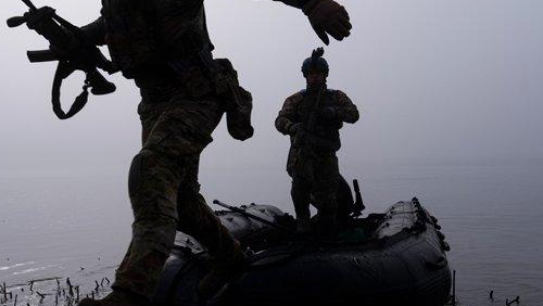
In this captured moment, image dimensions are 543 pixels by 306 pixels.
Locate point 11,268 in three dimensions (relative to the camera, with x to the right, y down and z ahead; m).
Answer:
(-5.91, 2.62, 13.28)

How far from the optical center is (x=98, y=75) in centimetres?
471

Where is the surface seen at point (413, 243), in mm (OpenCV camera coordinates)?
(1663, 1068, 6985)

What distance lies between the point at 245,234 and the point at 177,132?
5225mm

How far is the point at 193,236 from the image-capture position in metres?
4.86

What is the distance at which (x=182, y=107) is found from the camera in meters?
4.09

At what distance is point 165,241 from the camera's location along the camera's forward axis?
3576 millimetres

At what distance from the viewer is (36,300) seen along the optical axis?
936 cm

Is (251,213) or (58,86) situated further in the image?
(251,213)

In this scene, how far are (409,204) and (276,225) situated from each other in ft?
9.75

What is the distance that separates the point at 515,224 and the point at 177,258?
640 inches

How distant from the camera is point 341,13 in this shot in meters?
3.62

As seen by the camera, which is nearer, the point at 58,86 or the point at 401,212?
the point at 58,86

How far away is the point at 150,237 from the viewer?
352 cm

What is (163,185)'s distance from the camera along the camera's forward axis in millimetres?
3738

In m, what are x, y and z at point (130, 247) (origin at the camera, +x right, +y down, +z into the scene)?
(-0.86, 0.58, 3.58)

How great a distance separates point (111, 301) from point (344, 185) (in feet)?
25.5

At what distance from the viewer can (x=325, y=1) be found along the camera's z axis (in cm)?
366

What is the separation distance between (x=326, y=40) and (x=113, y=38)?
1.57 meters

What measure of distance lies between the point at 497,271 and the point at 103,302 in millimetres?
9693
